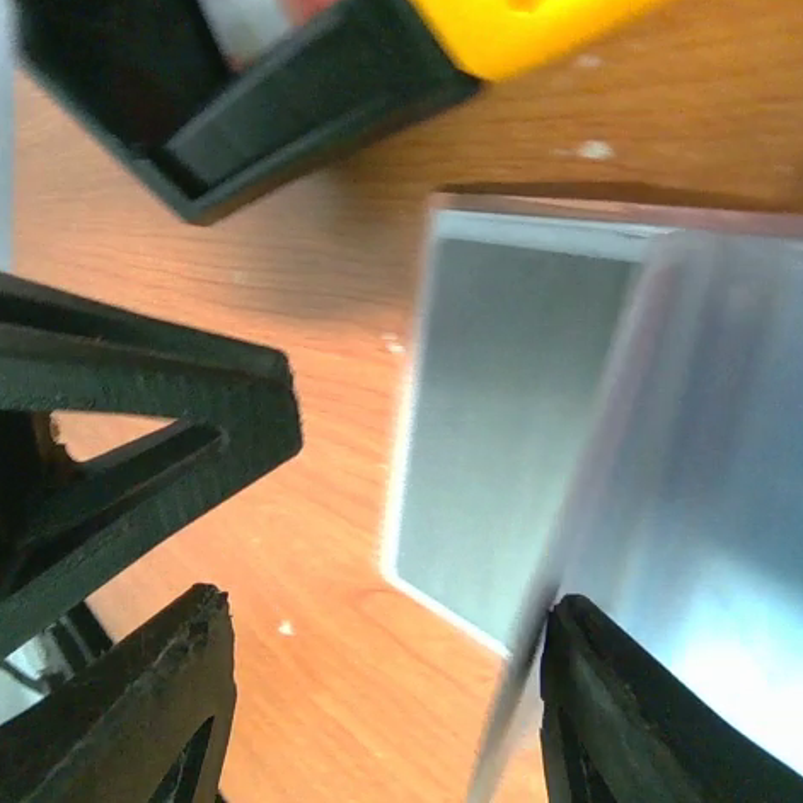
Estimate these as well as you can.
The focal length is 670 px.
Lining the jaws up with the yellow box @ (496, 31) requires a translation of 2 centimeters to the right and 7 centimeters up.
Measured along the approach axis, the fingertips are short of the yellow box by 5 centimeters.
